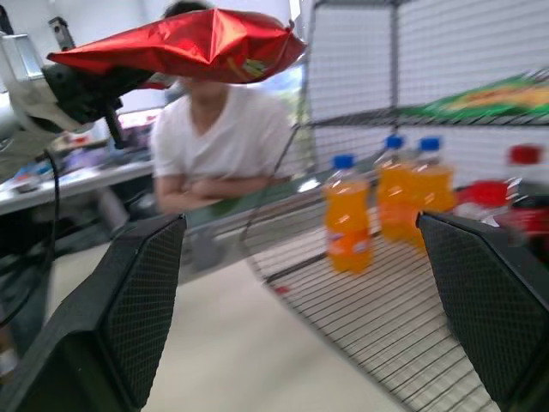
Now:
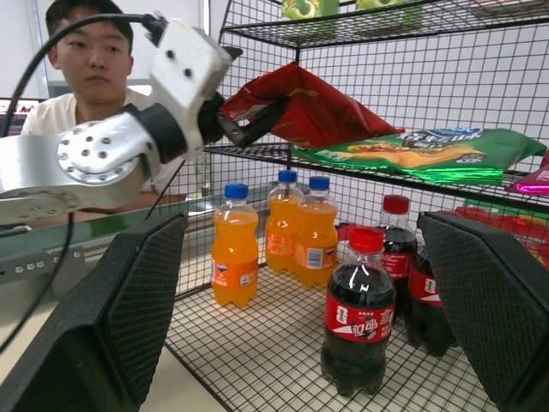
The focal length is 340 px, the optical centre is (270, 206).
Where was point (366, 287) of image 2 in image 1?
hidden
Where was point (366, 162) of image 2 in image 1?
[484, 109]
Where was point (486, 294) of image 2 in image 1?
on the gripper
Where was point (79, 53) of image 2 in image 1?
hidden
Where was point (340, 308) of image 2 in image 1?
hidden
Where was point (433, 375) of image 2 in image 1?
out of view
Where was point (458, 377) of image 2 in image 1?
out of view
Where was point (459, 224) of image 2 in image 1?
on the gripper
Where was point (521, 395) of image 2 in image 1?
on the gripper
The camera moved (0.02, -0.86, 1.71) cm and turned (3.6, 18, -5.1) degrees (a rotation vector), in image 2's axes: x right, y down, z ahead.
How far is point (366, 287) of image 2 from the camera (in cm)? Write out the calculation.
Same point in image 1: hidden, so can't triangulate
Depth ≈ 31.6 cm
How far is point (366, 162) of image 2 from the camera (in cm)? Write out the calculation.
Same point in image 1: (484, 109)
Lens distortion: small
With the camera's turn undone = (484, 109) rotated by (-3.6, -18, 5.1) degrees = (360, 155)
Shift in y = 155 - 162 = -7 px, too small to triangulate
Depth ≈ 27.1 cm
